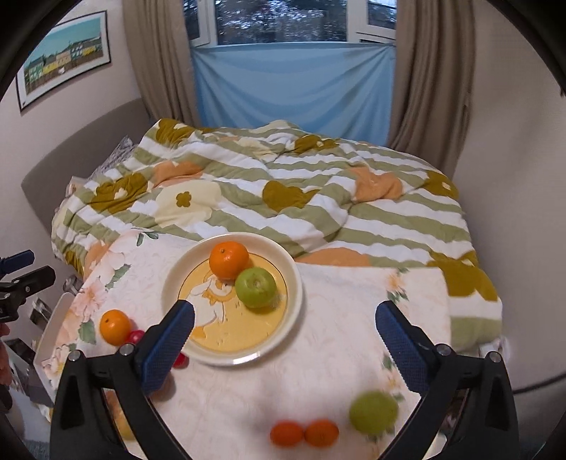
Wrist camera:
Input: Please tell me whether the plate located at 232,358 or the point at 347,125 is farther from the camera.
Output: The point at 347,125
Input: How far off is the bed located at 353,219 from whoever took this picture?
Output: 66.9 centimetres
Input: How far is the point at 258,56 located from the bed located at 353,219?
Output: 119.8 centimetres
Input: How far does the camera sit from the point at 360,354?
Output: 23.4 centimetres
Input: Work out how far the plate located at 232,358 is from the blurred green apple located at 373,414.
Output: 16.2 centimetres
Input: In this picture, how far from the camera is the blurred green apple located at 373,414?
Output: 14.9 centimetres
